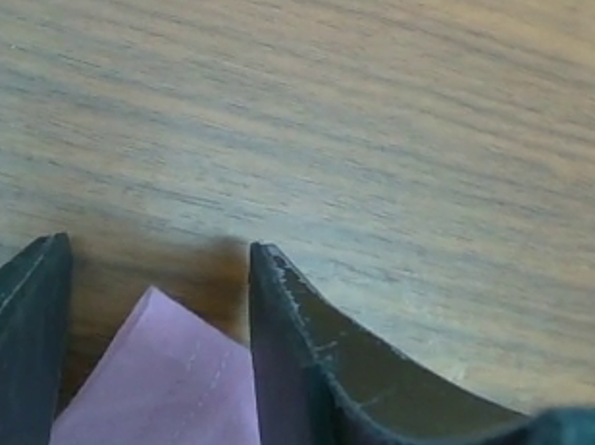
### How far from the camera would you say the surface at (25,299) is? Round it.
It's roughly 11 centimetres from the lens.

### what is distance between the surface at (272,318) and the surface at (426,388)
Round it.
The distance is about 3 centimetres.

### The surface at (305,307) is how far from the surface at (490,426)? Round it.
Around 4 centimetres, point to point.

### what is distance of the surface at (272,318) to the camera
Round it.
About 10 centimetres from the camera.

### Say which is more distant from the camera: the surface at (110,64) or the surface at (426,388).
I think the surface at (110,64).

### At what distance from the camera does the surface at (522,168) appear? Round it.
It's roughly 18 centimetres from the lens.

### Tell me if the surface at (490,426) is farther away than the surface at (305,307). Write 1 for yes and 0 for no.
0

